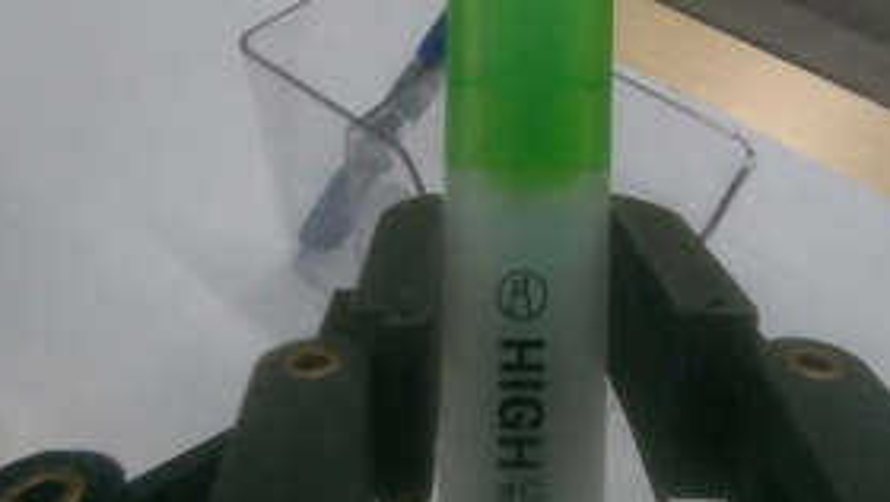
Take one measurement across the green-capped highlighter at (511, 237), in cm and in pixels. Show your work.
Physical size ≈ 1.9 cm
Edges: (447, 236), (606, 240)
Size in the image = sqrt((606 - 447)^2 + (240 - 236)^2) = 159 px
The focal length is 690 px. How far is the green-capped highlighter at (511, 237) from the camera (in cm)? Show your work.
Distance = focal length * physical size / size in the image = 690 * 1.9 / 159 = 8.2 cm
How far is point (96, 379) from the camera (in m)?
0.23
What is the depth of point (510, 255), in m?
0.08
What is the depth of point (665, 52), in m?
0.40
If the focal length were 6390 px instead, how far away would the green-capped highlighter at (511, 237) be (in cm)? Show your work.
Distance = focal length * physical size / size in the image = 6390 * 1.9 / 159 = 76.4 cm
